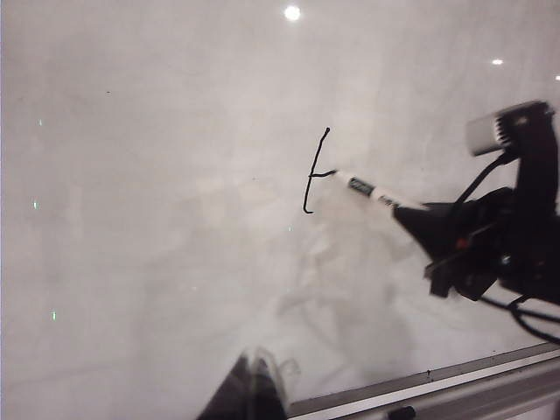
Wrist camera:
Operator: How distant is the spot at pixel (154, 154) from the whiteboard at (158, 176)? [cm] Leave out the unit.
Robot: 1.9
Operator: Tell me the distance between the camera and the whiteboard at (158, 176). [cm] Leave out the unit.
Robot: 33.7
Operator: What is the direct line distance between the spot at pixel (418, 209) and the spot at pixel (430, 373)? [cm] Leave out the unit.
Robot: 33.0
Operator: What distance is the spot at pixel (173, 218) from the camera at? [cm] Leave out the unit.
Robot: 35.1
Operator: Give me the direct distance from the spot at pixel (31, 336) to the spot at pixel (246, 16). [cm] Leave out the unit.
Robot: 31.9
Operator: How far does the camera sit from the spot at pixel (418, 209)? [cm] Leave out the unit.
Robot: 32.9
Operator: From the camera, how far is the spot at pixel (31, 336)? [cm] Leave out the unit.
Robot: 32.7
Operator: Looking at this photo, what's the depth of the spot at pixel (246, 16)? [cm] Leave out the unit.
Robot: 33.5
